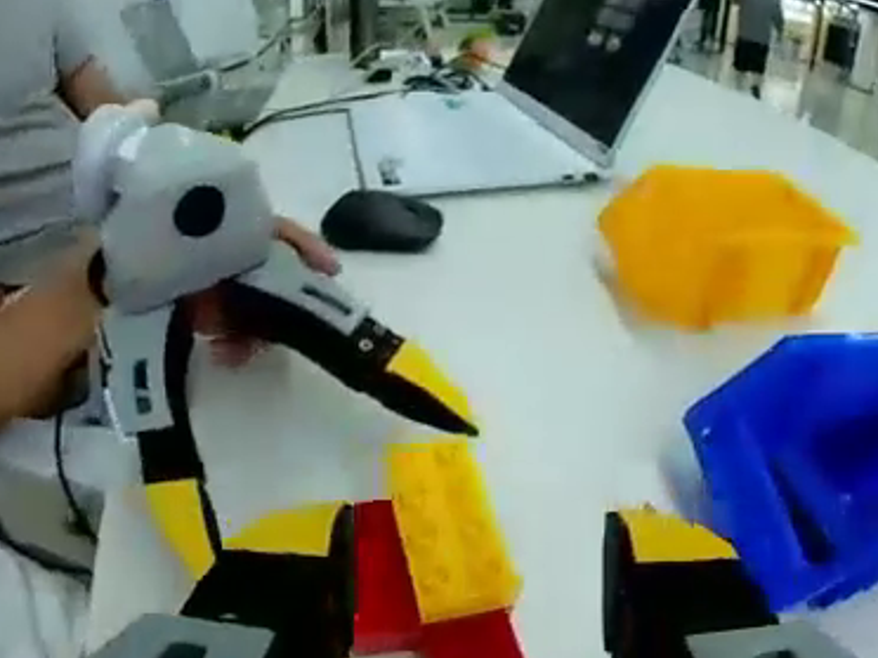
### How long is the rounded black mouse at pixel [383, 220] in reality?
~9.4 cm

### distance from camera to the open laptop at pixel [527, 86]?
~67.1 cm

